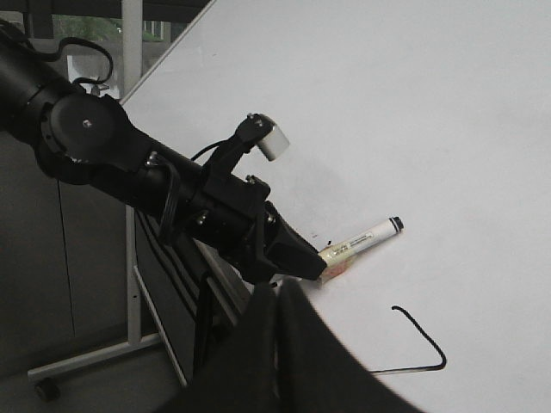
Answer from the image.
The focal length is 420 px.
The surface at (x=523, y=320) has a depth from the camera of 299 millimetres.
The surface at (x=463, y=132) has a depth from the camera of 396 millimetres.
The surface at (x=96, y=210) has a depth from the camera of 1043 millimetres.
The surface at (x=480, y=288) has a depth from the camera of 325 millimetres.
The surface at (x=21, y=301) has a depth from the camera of 1088 millimetres.
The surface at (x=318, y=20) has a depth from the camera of 618 millimetres.
